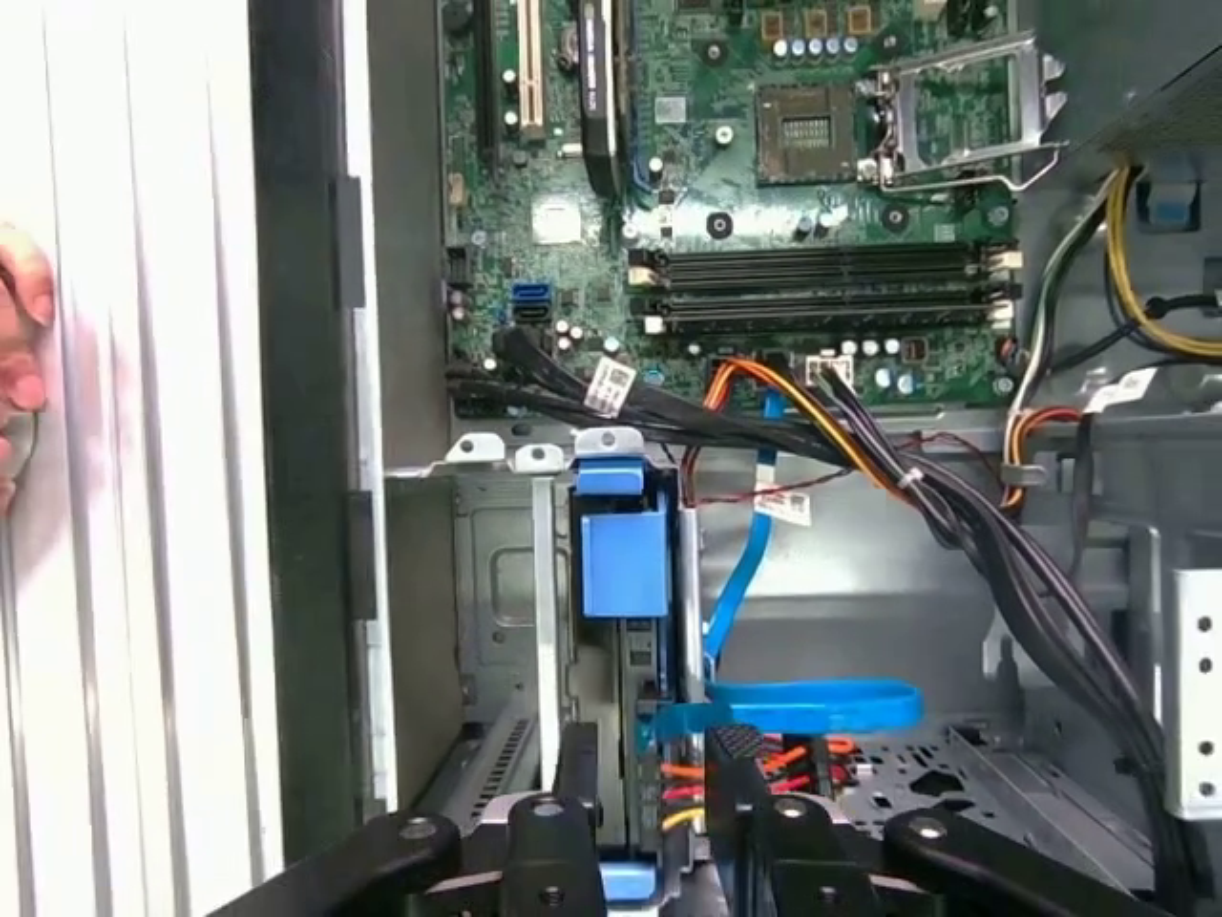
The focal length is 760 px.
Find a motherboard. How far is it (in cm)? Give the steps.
Pixel: (676, 195)
Edge pixels: (445, 205), (1012, 205)
Span in pixels = 1012 - 445 = 567 px
Actual span ≈ 24.4 cm
Depth = focal length × actual span / span in pixels = 760 × 24.4 / 567 = 32.7 cm
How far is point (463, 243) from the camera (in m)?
0.33
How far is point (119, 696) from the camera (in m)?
0.37
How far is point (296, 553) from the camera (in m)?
0.18
